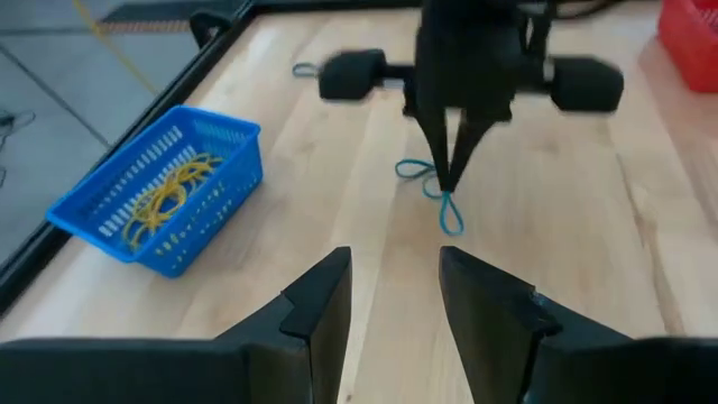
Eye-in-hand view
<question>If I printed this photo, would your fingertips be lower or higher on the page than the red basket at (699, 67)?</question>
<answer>Lower.</answer>
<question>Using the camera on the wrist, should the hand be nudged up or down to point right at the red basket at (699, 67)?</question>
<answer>Up.</answer>
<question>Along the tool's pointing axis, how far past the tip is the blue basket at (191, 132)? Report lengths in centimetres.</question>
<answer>27.4 centimetres.</answer>
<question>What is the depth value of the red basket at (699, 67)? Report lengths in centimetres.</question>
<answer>33.7 centimetres.</answer>
